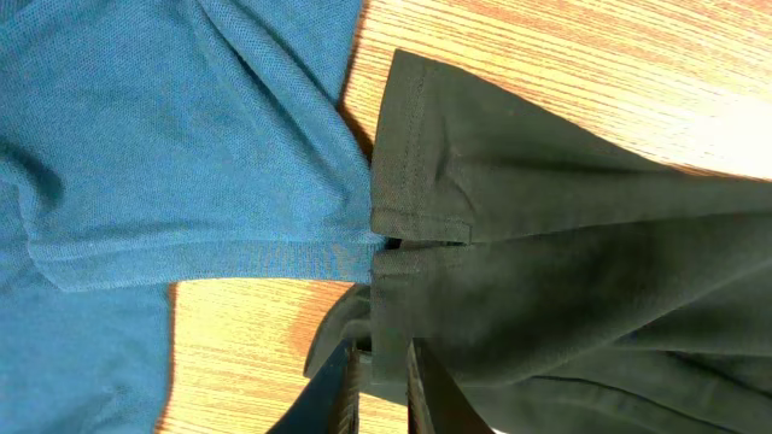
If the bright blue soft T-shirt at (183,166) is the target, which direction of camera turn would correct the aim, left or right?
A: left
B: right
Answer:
A: left
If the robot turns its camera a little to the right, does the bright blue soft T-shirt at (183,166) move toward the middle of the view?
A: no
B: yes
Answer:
A: no
